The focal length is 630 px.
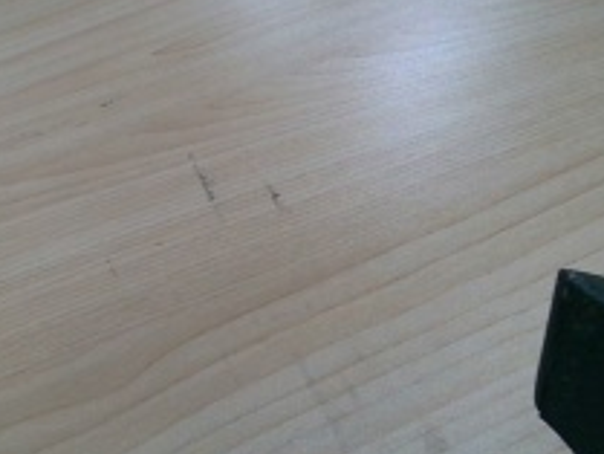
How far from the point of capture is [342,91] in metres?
0.271

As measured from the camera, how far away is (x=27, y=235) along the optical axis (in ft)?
0.741

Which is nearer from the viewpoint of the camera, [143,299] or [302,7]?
[143,299]

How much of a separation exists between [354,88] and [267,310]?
11.5 cm

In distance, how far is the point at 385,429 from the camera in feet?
0.563

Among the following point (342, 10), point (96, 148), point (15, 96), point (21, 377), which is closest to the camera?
point (21, 377)

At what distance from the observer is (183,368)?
0.186m

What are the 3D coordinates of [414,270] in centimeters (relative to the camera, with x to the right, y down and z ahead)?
(3.4, 1.4, 20.7)

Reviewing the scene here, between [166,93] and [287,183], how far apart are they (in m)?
0.082

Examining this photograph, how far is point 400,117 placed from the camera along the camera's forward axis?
0.257 m

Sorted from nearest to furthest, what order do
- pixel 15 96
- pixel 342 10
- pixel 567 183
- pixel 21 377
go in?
pixel 21 377 < pixel 567 183 < pixel 15 96 < pixel 342 10

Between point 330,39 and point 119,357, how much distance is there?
0.181 m

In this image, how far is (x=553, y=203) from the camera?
0.731ft

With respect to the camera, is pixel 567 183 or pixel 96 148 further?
pixel 96 148

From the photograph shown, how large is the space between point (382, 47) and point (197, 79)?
0.269 feet

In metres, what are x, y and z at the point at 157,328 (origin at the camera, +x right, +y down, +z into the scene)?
(-0.046, 0.032, 0.196)

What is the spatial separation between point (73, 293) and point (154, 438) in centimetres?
6.4

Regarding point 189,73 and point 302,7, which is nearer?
point 189,73

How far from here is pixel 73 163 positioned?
0.252 metres

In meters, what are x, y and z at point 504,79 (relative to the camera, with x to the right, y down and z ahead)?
(0.077, -0.057, 0.268)

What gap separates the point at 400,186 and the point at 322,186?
2.7 cm

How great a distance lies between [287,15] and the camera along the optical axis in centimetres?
31.4

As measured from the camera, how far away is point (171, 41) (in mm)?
308
